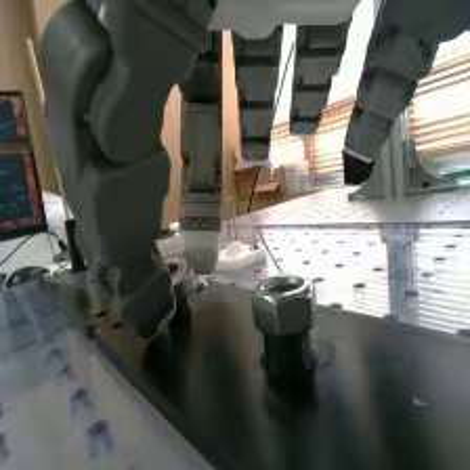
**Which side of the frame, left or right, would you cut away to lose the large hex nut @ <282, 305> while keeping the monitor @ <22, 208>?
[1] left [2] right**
[2] right

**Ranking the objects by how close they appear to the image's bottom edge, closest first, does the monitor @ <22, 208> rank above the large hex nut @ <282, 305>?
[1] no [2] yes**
[1] no

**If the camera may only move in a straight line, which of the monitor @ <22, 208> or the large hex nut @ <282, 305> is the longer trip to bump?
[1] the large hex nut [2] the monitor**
[2] the monitor

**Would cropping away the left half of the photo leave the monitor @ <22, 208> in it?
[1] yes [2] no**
[2] no

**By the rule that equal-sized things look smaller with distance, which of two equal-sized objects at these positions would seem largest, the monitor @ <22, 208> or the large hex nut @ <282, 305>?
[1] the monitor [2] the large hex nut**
[2] the large hex nut

